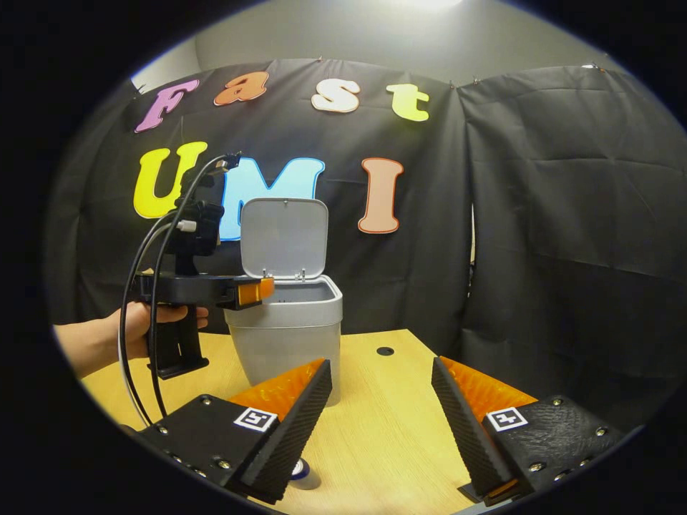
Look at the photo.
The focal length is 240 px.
Find the depth of the wooden desk @ 387,430.
1: 0.30 meters 2: 1.36 meters 3: 0.63 meters
1
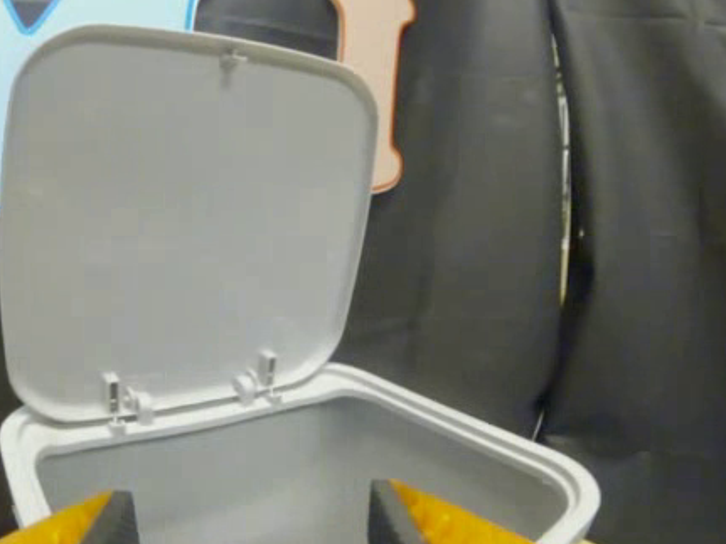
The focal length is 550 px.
Find the depth of the white desktop bin @ 548,484.
1: 0.22 meters 2: 0.15 meters 3: 0.32 meters
1
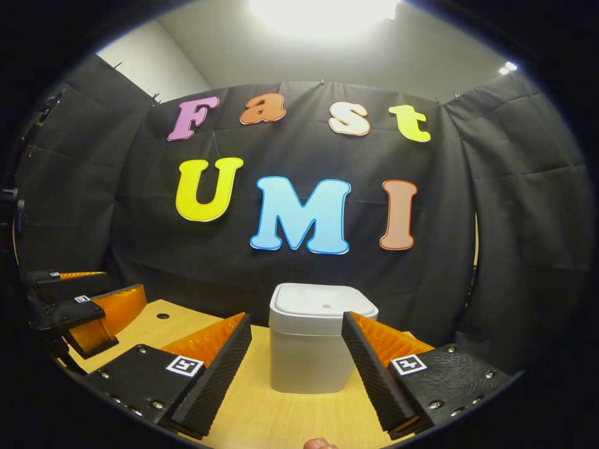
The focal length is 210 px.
Find the depth of pixel 259,202.
1: 0.72 meters 2: 0.35 meters
1
